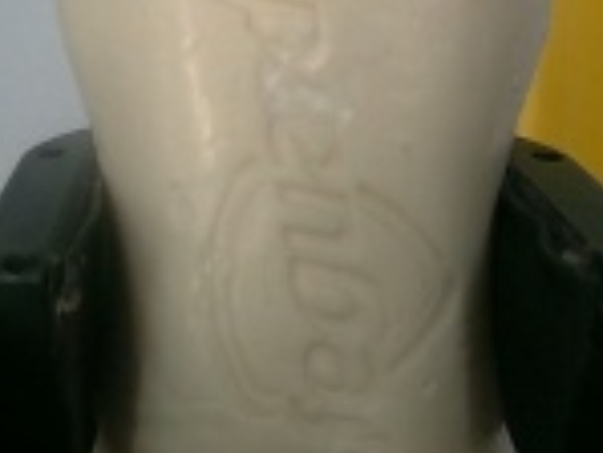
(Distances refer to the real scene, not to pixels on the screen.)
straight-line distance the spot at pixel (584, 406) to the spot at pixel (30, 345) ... 2 in
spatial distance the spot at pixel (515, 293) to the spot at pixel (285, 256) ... 1 in
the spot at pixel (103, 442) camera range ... 3 in
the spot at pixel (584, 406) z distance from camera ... 3 in
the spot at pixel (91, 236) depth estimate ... 3 in
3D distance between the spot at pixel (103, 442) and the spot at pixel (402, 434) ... 1 in
